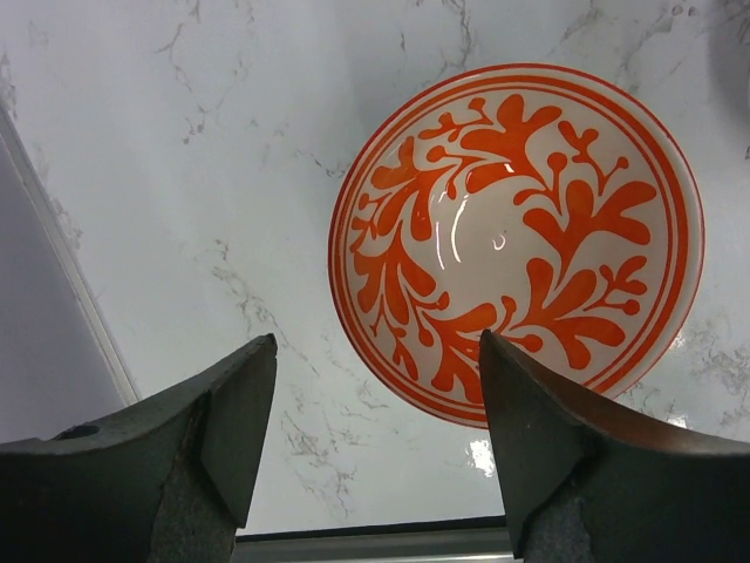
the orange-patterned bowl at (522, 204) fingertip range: 0.080 m
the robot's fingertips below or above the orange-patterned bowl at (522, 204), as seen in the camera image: below
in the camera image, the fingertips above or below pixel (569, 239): below
